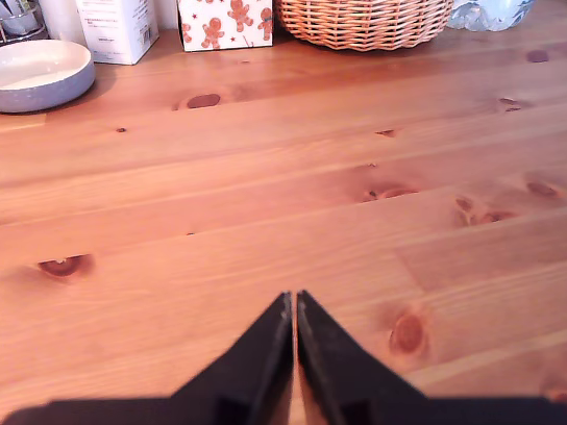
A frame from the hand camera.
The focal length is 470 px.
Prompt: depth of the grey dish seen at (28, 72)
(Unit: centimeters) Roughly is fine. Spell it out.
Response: Forty-eight centimetres

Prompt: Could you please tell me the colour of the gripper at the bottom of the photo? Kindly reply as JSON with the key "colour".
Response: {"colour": "black"}

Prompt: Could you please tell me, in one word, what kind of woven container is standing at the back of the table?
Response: Basket

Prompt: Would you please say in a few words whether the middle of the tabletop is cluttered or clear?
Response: Clear of objects

